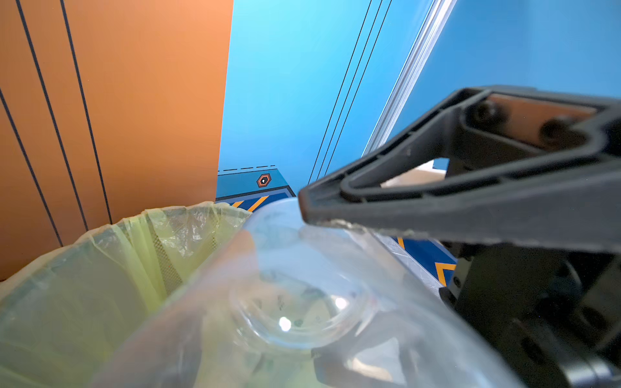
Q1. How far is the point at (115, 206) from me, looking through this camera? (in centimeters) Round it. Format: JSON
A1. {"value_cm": 42}

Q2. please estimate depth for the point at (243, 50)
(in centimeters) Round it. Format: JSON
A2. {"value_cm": 40}

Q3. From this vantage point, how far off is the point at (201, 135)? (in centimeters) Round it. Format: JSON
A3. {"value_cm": 44}

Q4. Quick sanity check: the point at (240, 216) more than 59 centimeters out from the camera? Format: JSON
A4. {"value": false}

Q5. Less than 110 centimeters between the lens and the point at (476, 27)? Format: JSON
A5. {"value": true}

